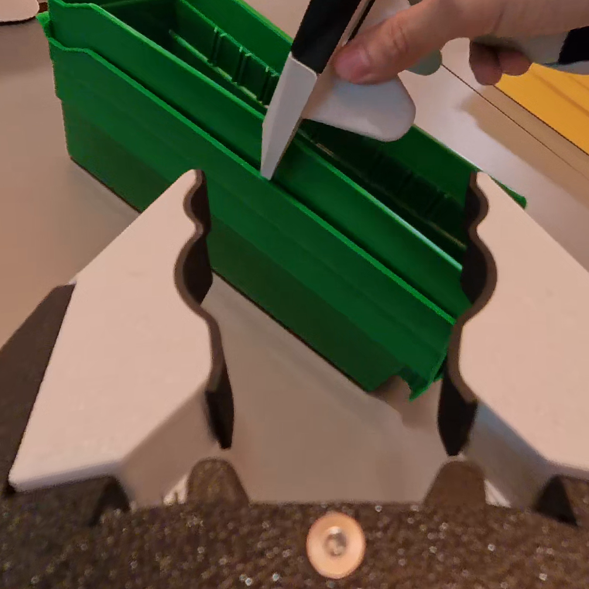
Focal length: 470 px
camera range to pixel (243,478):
26.9 cm.
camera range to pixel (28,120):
34.5 cm.
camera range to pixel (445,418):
8.2 cm.
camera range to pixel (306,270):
26.6 cm.
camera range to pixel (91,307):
9.0 cm.
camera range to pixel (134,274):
9.7 cm.
